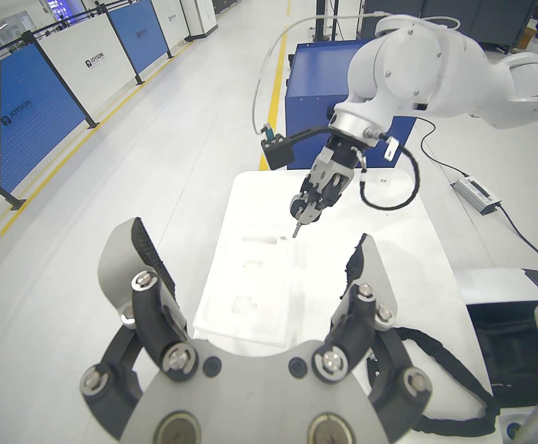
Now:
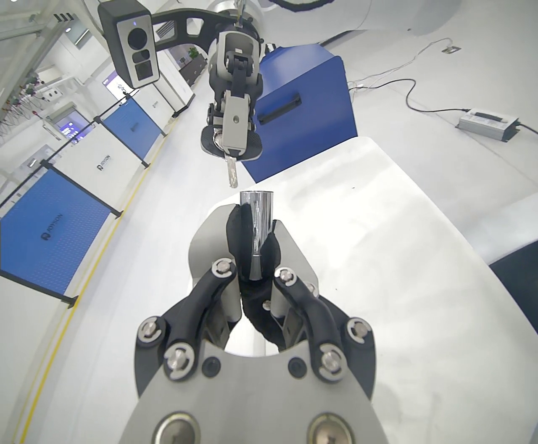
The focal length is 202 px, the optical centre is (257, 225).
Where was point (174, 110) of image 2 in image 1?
[189, 33]
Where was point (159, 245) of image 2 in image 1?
[138, 179]
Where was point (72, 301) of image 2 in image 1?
[17, 203]
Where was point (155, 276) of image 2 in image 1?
[127, 211]
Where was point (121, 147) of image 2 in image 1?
[119, 49]
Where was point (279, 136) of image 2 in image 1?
hidden
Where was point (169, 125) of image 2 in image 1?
[178, 47]
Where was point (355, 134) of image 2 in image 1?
[393, 165]
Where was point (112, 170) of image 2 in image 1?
[101, 72]
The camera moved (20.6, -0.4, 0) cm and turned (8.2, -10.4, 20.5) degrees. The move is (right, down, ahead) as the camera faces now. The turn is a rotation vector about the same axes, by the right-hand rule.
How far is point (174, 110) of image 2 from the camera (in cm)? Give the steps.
In image 1: (189, 33)
Lens distortion: too large to triangulate
Estimated depth ≈ 577.9 cm
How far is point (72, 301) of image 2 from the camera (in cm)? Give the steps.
In image 1: (17, 203)
Lens distortion: too large to triangulate
Estimated depth ≈ 222.2 cm
